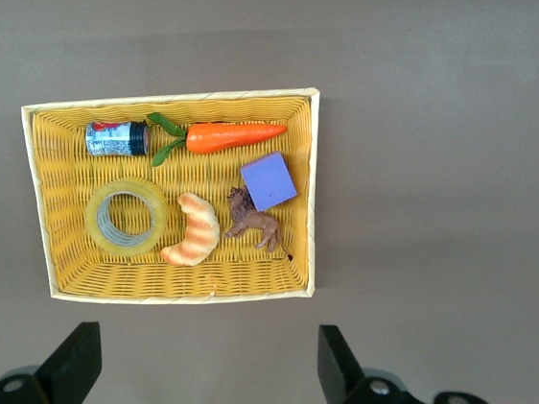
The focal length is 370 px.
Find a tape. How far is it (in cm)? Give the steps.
Location: (121, 244)
Opposite edges: (85, 216), (166, 216)
Span in the image = 166 − 85 = 81 px
Physical span ≈ 11.3 cm
Depth = focal length × physical span ÷ span in the image = 370 × 11.3 ÷ 81 = 51.6 cm
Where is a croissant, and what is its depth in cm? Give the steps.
Location: (201, 235)
Opposite edges: (183, 265), (204, 201)
Span in the image = √((204 − 183)² + (265 − 201)²) = 67 px
Physical span ≈ 10.2 cm
Depth = focal length × physical span ÷ span in the image = 370 × 10.2 ÷ 67 = 56.3 cm
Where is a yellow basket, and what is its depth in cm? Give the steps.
Location: (238, 273)
Opposite edges: (38, 207), (313, 192)
Span in the image = √((313 − 38)² + (207 − 192)²) = 275 px
Physical span ≈ 38.4 cm
Depth = focal length × physical span ÷ span in the image = 370 × 38.4 ÷ 275 = 51.7 cm
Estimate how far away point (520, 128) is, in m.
0.55
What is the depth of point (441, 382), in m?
0.64
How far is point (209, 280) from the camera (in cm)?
56.4
